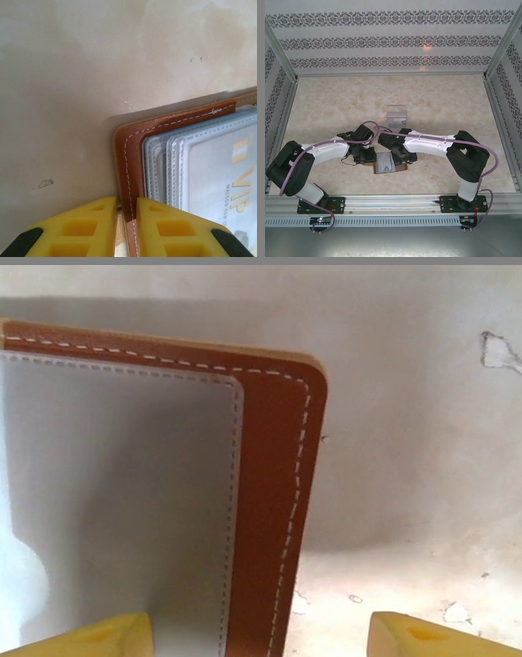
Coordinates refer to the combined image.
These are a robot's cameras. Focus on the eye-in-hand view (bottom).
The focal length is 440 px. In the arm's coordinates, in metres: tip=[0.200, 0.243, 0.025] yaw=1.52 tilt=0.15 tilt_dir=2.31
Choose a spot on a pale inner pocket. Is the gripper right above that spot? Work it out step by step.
Pale inner pocket: at (113, 498)
Going straight down, the gripper lands at: (259, 619)
Gap right in the image ≈ -0.029 m
Gap up in the image ≈ 0.028 m
Image right, in the arm's axes = (cos(yaw), sin(yaw)) = (cos(1.52), sin(1.52)) = (0.051, 0.999)
Image up, in the arm's axes = (-sin(yaw), cos(yaw)) = (-0.999, 0.051)
Move = gap right × image right + gap up × image up = -0.029 × (0.051, 0.999) + 0.028 × (-0.999, 0.051) = (-0.029, -0.028) m
New position = tip + move = (0.200, 0.243) + (-0.029, -0.028) = (0.171, 0.215) m
Length of the move = √((-0.029)² + (-0.028)²) = 0.040 m
Lined up (within 0.02 m)? 0.040 ≥ 0.02, so no
